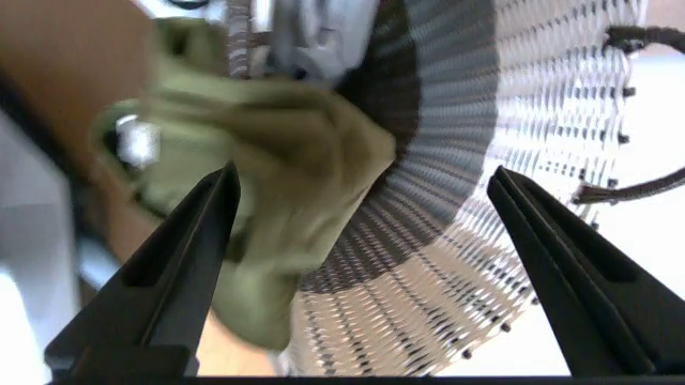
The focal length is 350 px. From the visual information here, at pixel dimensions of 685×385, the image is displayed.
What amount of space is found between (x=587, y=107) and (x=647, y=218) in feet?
1.519

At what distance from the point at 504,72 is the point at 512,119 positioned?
2.31 inches

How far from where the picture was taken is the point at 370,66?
0.658 meters

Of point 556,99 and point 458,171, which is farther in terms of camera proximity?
point 458,171

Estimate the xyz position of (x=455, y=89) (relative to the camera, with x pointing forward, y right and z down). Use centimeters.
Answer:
(49.8, 16.6, -15.0)

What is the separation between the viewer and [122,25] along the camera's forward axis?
0.497m

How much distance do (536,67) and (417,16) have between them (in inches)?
8.92

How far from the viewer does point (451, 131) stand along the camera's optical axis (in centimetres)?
50.8

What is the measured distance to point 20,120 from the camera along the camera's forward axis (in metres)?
0.434

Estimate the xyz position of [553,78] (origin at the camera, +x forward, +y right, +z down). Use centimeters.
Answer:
(36.3, 22.6, -12.1)

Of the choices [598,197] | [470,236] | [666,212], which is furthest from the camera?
[666,212]

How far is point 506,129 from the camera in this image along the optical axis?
1.368ft

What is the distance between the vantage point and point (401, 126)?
0.620m

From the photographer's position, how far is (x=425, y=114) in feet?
1.855

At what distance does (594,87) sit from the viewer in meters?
0.325

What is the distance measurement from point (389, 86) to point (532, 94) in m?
0.294

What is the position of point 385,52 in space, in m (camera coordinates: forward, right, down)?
(0.622, 0.082, -0.252)

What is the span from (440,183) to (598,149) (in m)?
0.209

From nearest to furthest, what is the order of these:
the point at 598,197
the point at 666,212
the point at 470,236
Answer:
the point at 598,197, the point at 470,236, the point at 666,212

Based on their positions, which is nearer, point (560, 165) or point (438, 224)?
point (560, 165)

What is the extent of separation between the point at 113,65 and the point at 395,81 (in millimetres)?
447

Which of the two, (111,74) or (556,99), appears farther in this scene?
(111,74)

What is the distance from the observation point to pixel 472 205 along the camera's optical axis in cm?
44.3
